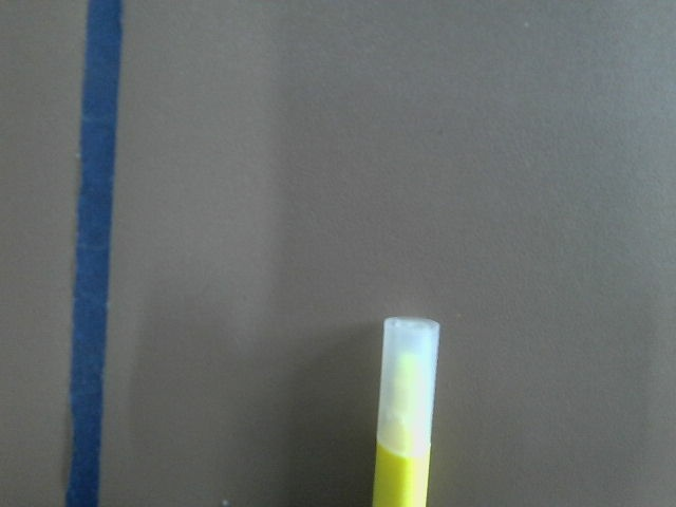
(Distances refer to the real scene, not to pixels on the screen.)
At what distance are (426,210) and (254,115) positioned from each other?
0.056m

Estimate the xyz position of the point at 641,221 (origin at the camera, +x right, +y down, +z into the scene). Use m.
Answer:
(0.090, -0.009, 0.144)

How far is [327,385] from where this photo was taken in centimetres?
14.7

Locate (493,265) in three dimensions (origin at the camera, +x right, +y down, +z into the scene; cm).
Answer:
(4.6, 0.4, 14.5)

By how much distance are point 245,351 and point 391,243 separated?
0.177 feet

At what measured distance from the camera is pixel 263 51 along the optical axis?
0.137m

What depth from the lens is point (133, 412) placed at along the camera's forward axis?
0.481 feet

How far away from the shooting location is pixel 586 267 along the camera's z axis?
145 mm

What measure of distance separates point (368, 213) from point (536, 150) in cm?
5.2

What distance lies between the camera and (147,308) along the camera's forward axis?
144mm

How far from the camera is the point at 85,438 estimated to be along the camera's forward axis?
0.147 m

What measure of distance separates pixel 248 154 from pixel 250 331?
0.169 ft

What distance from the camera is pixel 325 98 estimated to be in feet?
0.455

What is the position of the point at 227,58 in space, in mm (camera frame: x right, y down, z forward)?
(-31, -54, 137)

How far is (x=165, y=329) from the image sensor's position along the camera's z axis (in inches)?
5.68

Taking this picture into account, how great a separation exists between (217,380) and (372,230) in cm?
6.4

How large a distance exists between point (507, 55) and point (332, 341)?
0.097 meters

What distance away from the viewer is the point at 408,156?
0.141 metres
